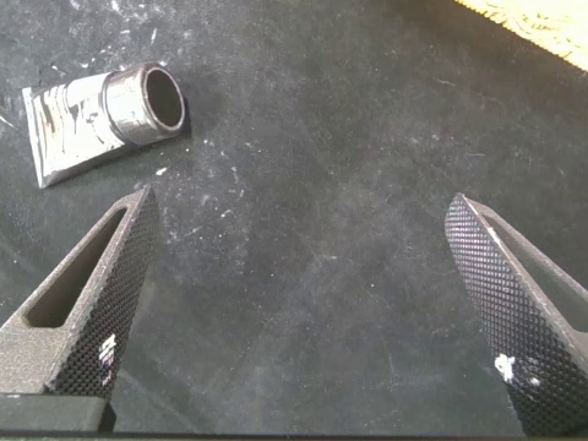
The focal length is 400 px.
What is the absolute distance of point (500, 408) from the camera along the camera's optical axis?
0.828 feet

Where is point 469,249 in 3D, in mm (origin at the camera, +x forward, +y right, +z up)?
(112, 48, -8)

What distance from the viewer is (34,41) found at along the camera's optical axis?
0.294 meters

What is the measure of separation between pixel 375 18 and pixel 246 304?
0.673 ft

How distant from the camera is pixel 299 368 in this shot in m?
0.271

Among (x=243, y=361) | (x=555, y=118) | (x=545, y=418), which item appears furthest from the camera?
(x=243, y=361)

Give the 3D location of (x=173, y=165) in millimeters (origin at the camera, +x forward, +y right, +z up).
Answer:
(280, -87, 39)

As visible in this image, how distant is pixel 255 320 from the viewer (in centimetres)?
27.5

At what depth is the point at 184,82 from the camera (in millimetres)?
277

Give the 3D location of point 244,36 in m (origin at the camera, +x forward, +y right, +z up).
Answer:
(0.269, -0.034, 0.125)

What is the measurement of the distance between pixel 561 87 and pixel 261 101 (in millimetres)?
181

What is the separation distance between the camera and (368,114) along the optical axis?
25.8 cm

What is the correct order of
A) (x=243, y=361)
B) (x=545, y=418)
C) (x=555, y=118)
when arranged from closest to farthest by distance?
(x=545, y=418) → (x=555, y=118) → (x=243, y=361)

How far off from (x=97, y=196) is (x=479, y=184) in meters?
0.264

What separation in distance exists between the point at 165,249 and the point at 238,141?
9.3 centimetres

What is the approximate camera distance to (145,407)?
0.287 metres

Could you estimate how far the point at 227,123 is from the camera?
0.273 m

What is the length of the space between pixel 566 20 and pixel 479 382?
21.0cm

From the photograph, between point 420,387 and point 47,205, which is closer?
point 420,387

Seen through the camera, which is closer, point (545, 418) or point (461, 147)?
point (545, 418)

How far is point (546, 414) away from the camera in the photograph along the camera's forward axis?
0.259 ft

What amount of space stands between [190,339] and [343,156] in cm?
16.8
